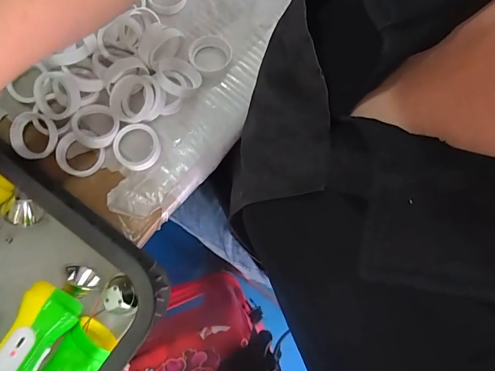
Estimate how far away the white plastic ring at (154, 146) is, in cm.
43.0
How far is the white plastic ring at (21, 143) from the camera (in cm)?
43.0
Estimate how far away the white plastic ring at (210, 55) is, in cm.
46.3
